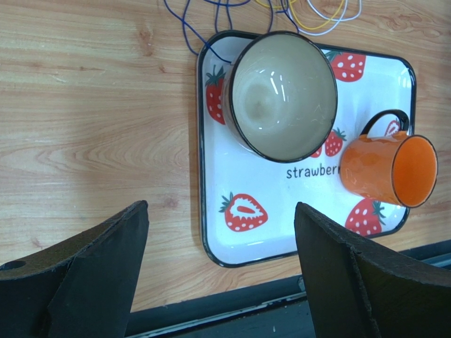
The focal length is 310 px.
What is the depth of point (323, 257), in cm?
10.6
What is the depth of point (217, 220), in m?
0.355
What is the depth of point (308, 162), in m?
0.405
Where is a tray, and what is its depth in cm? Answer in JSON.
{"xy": [259, 194], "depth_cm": 37.6}
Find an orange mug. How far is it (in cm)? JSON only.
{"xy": [388, 165], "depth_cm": 35.6}
